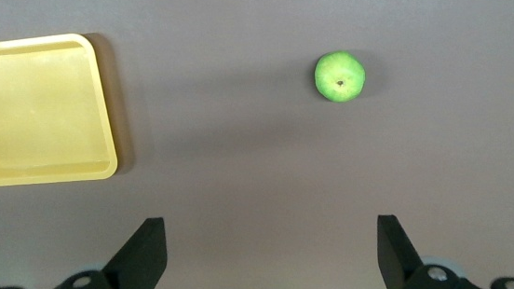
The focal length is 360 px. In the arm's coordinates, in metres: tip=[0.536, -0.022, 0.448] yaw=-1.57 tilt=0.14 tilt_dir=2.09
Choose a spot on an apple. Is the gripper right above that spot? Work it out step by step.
Apple: pixel (340, 75)
Spot straight below the gripper: (317, 83)
Offset right in the picture ≈ 0.034 m
Offset up in the picture ≈ 0.012 m
Picture right, in the arm's axes = (cos(yaw), sin(yaw)) = (cos(-1.57), sin(-1.57)) = (0.001, -1.000)
Picture up, in the arm's axes = (-sin(yaw), cos(yaw)) = (1.000, 0.001)
Move = offset right · picture right + offset up · picture up = 0.034 · (0.001, -1.000) + 0.012 · (1.000, 0.001) = (0.012, -0.034) m
Target = tip + move = (0.536, -0.022) + (0.012, -0.034) = (0.548, -0.056) m
Length of the move = √(0.012² + (-0.034)²) = 0.036 m
Lined up (within 0.02 m)? 0.036 ≥ 0.02, so no
